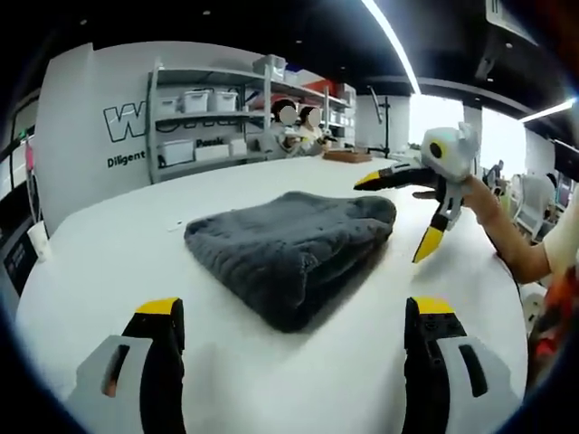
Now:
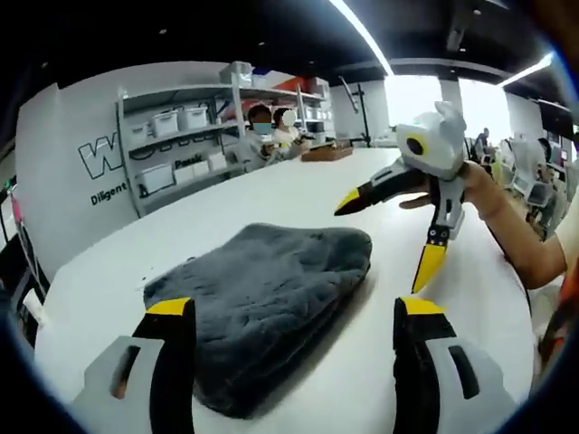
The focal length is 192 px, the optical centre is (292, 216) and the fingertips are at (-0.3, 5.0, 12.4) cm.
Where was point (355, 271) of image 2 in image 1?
[385, 224]
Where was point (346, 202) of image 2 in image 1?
[366, 180]
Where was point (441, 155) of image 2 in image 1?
[454, 162]
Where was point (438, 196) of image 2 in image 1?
[443, 194]
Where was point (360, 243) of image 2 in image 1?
[387, 208]
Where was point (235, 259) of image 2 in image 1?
[281, 213]
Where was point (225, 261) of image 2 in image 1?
[272, 213]
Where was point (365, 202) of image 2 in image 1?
[382, 184]
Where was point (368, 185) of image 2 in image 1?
[388, 171]
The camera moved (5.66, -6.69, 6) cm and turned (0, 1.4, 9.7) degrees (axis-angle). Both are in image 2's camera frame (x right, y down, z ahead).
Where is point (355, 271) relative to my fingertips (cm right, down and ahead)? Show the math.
Match in image 1: (385, 224)
Lens distortion: too large to triangulate
Estimated depth ~ 18.5 cm
Right of the camera ~ 6.4 cm
Down from the camera ~ 5.7 cm
From the fingertips = (right, down, depth) - fingertips = (6.4, 5.7, 18.5) - (-0.3, 5.0, 12.4) = (6.7, 0.7, 6.1) cm
If I closed now, would that point be between the fingertips? no
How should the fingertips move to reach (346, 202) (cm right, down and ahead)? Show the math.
Match in image 1: (366, 180)
Lens distortion: too large to triangulate
Estimated depth ~ 26.0 cm
Right of the camera = (x - centre x) * depth / focal length = (346 - 292) * 26.0 / 192 = 7.3 cm
Down from the camera = (y - centre y) * depth / focal length = (202 - 216) * 26.0 / 192 = -1.9 cm
From the fingertips = (right, down, depth) - fingertips = (7.3, -1.9, 26.0) - (-0.3, 5.0, 12.4) = (7.6, -6.9, 13.6) cm
If I closed now, would that point be between the fingertips? no
